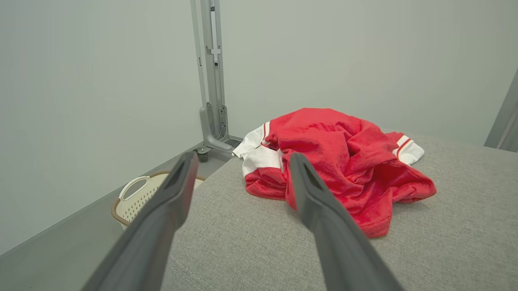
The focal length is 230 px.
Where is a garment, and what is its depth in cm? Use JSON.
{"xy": [339, 160], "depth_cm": 27.5}
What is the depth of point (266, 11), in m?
0.84
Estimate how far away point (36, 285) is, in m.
0.57
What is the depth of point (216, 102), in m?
1.14
